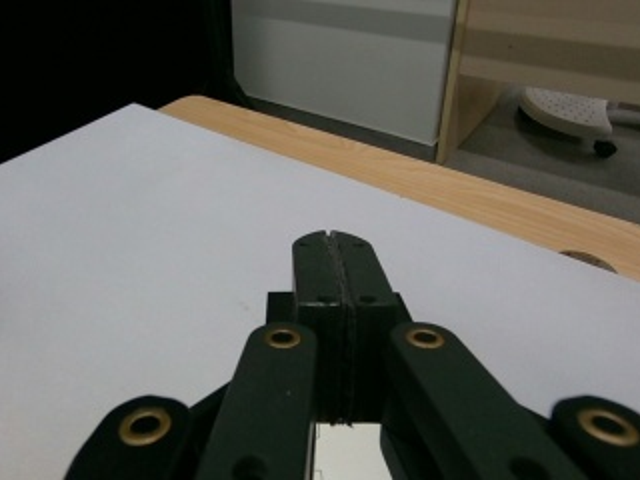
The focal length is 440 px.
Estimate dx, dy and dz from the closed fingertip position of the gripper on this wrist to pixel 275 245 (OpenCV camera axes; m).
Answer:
(-0.038, -0.002, 0.236)

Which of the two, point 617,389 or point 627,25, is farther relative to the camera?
point 627,25

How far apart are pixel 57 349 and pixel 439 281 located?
26.4 centimetres

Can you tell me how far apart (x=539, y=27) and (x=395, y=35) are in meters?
0.407

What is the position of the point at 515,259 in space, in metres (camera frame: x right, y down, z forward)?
(0.143, 0.014, 0.329)

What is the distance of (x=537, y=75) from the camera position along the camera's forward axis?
4.173 ft

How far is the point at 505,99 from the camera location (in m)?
1.947

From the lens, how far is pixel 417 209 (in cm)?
37.9

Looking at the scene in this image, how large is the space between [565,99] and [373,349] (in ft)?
6.377

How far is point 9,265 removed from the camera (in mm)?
341

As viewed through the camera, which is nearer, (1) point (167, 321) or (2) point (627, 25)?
(1) point (167, 321)

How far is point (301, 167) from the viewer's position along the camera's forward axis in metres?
0.437

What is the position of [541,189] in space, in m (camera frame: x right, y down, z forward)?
(0.707, -0.164, 1.442)

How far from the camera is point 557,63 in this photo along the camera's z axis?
1.232 metres

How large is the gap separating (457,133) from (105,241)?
4.787 feet

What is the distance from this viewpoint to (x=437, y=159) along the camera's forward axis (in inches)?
61.75

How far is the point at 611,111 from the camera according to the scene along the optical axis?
5.967 ft

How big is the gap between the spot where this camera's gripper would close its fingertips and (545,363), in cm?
20.9

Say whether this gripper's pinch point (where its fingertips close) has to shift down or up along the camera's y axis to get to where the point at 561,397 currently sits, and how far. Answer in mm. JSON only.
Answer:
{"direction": "down", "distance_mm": 80}

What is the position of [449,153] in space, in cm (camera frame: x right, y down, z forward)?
(45.9, -31.2, 159.0)

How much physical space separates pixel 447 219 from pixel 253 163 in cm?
20.2

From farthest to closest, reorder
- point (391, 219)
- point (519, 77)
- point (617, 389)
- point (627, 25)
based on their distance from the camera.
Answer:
1. point (519, 77)
2. point (627, 25)
3. point (391, 219)
4. point (617, 389)

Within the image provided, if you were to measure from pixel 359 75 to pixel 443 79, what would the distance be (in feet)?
0.966

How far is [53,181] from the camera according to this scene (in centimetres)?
43.7

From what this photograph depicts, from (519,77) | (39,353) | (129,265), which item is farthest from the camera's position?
(519,77)

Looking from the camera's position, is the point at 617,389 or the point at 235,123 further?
the point at 235,123

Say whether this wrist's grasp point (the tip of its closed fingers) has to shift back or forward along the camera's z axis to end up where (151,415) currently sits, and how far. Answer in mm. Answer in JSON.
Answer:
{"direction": "back", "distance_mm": 56}
